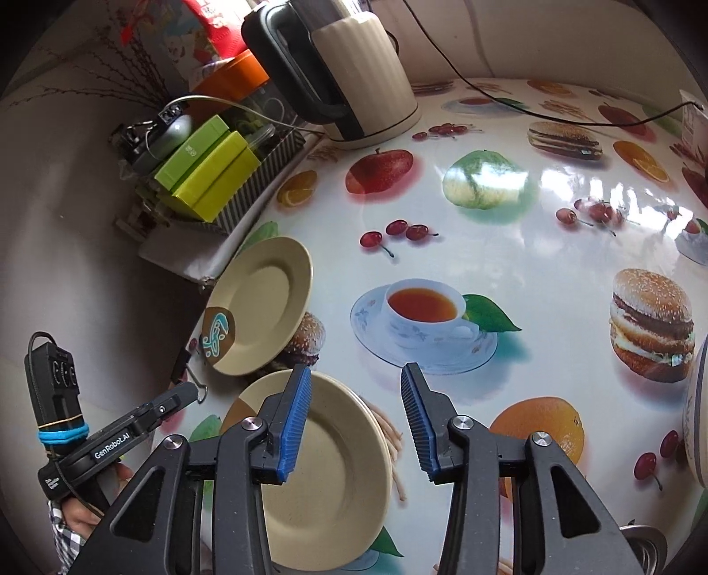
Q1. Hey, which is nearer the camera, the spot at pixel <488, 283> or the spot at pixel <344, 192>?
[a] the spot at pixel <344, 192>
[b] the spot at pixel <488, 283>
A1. b

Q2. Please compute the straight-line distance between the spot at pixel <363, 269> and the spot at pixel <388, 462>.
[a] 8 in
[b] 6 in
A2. b

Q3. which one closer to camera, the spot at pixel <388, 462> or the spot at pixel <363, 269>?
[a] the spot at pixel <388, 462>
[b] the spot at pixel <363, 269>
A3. a

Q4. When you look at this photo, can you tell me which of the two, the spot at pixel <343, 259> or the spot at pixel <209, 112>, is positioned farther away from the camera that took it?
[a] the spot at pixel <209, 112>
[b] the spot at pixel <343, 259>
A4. a

